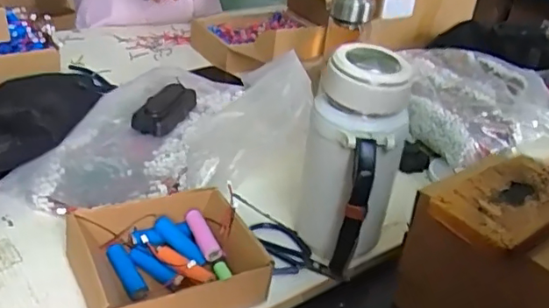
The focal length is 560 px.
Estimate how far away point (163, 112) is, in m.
0.717
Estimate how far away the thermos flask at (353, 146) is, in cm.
56.7
